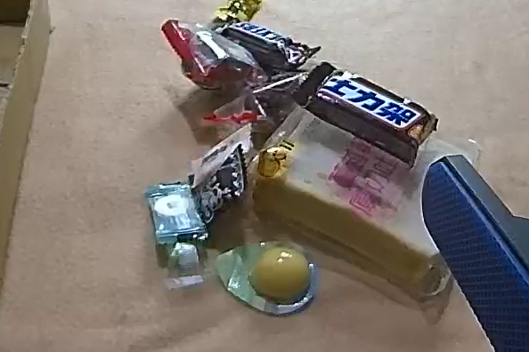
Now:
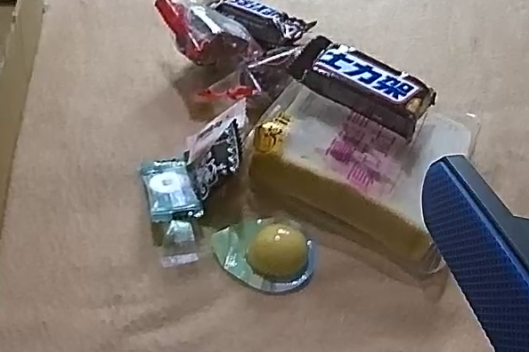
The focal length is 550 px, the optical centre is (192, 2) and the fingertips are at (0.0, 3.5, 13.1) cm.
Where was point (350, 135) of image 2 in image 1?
[353, 161]
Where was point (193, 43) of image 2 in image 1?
[199, 67]
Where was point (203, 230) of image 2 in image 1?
[208, 252]
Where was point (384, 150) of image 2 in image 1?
[386, 176]
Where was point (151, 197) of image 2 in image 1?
[157, 220]
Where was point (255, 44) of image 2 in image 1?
[259, 70]
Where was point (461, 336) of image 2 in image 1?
out of view
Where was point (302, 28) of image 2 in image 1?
[306, 53]
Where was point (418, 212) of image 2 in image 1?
[420, 231]
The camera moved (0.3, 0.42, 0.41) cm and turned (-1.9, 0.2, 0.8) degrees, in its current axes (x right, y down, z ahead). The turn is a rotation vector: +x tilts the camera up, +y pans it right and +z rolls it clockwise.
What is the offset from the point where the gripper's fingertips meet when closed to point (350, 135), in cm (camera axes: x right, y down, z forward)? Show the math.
In image 1: (353, 161)
Lens distortion: too large to triangulate
Estimated depth ≈ 26.4 cm
Right of the camera ≈ 8.0 cm
Down from the camera ≈ 6.7 cm
From the fingertips = (right, down, depth) − fingertips = (8.0, 6.7, 26.4) − (0.0, 3.5, 13.1) = (8.0, 3.2, 13.3) cm
Would closing now pinch that exact spot? no
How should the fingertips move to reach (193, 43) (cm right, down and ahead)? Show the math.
In image 1: (199, 67)
Lens distortion: small
With the camera's turn undone = (199, 67) rotated by (1.9, -0.2, -0.8) degrees = (198, 48)
Shift in x = 198 − 193 = 5 px, too small to triangulate
Estimated depth ≈ 32.2 cm
Right of the camera = (x − centre x) × depth / focal length = (193 − 192) × 32.2 / 550 = 0.1 cm
Down from the camera = (y − centre y) × depth / focal length = (43 − 2) × 32.2 / 550 = 2.4 cm
From the fingertips = (right, down, depth) − fingertips = (0.1, 2.4, 32.2) − (0.0, 3.5, 13.1) = (0.1, -1.1, 19.1) cm
Would closing now pinch that exact spot? no
